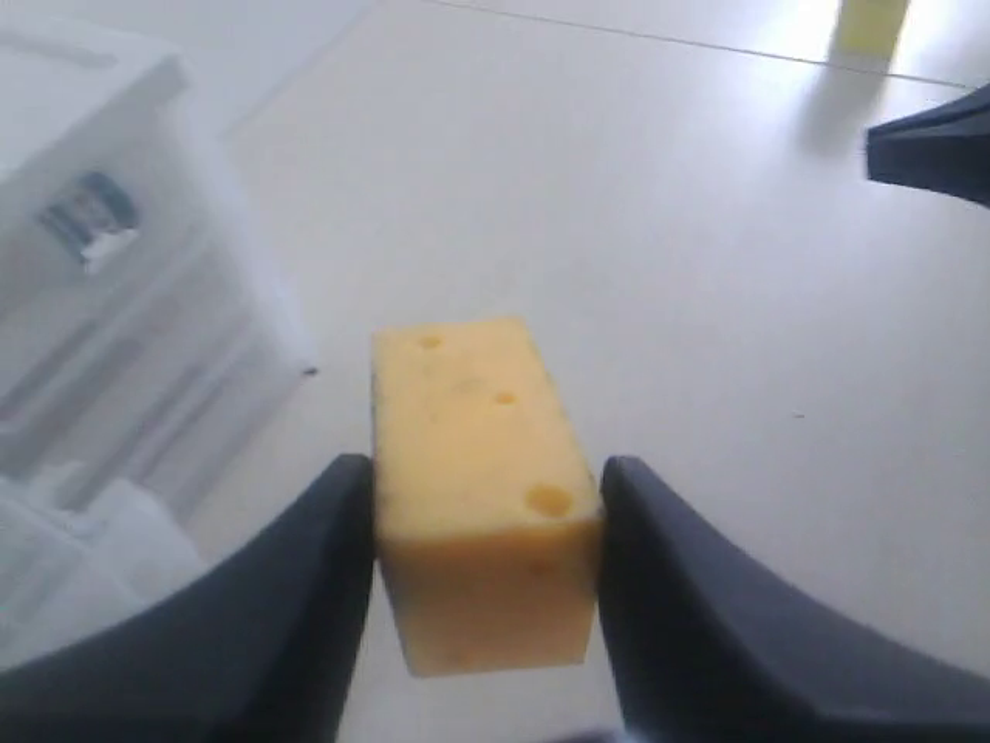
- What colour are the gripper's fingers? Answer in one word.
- Black
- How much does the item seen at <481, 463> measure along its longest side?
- 60 millimeters.
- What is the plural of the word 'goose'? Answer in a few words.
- The plural is 'geese'
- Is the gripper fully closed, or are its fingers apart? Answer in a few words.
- Fingers apart, around an object
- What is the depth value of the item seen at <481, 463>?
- 115 millimeters.
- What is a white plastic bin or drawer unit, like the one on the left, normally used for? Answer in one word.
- Storage
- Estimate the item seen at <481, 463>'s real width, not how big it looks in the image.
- 32 millimeters.
